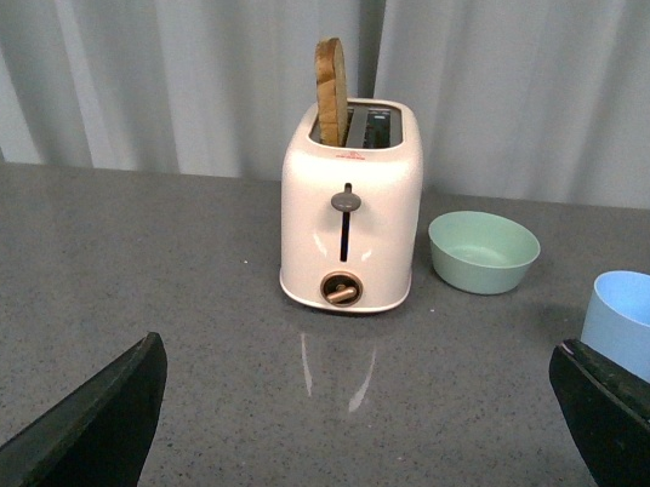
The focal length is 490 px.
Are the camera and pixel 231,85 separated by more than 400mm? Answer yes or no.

yes

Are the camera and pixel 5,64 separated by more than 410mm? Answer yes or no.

yes

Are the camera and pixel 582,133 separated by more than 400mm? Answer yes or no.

yes

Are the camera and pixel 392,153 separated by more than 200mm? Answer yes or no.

yes

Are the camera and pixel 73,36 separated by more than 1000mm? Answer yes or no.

no

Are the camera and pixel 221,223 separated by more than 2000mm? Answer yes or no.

no

